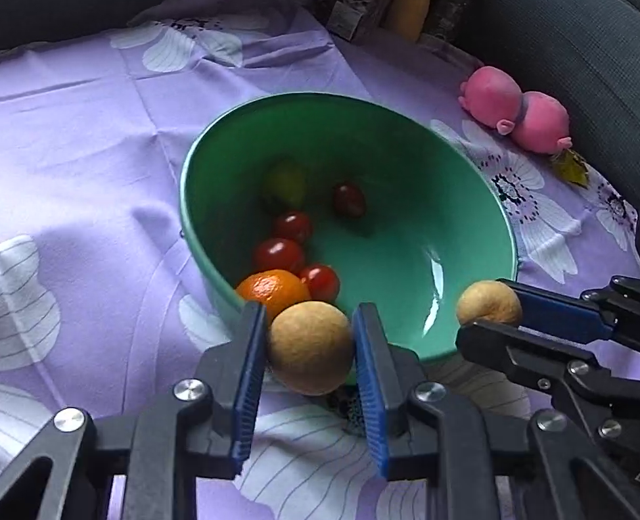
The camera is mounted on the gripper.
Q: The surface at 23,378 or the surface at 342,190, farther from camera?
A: surface at 342,190
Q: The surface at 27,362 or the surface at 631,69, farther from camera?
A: surface at 631,69
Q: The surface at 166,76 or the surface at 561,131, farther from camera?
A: surface at 561,131
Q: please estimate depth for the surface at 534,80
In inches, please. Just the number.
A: 23.2
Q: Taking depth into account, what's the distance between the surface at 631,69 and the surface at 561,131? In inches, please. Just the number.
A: 9.4
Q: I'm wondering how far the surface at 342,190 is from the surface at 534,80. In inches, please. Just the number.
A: 21.0
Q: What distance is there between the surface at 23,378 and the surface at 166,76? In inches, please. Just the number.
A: 12.4
